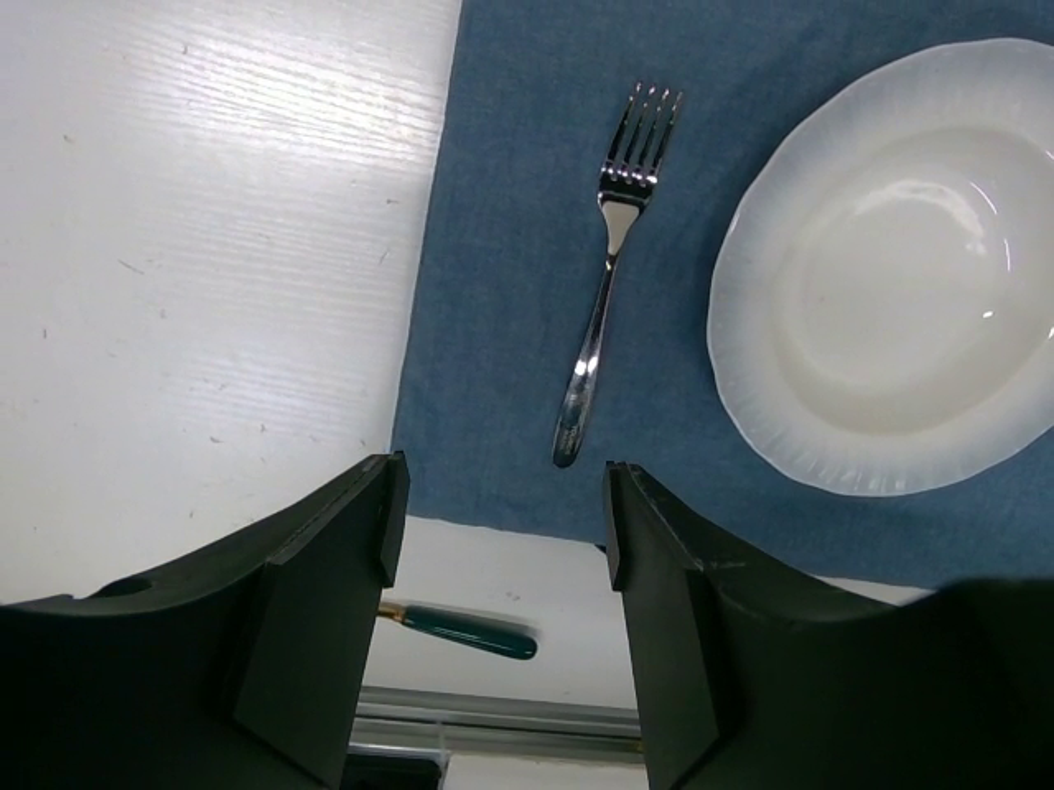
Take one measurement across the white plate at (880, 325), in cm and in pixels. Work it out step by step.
True span ≈ 20.1 cm
Edge pixels: (881, 69), (881, 494)
Apparent span = 494 - 69 = 425 px
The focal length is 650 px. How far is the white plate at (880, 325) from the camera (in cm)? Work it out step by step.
Depth = focal length · true span / apparent span = 650 · 20.1 / 425 = 30.7 cm
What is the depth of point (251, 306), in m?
0.31
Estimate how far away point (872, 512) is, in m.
0.38
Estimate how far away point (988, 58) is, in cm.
25.5
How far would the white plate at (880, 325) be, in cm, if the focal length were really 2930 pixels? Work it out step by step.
Depth = focal length · true span / apparent span = 2930 · 20.1 / 425 = 138.6 cm
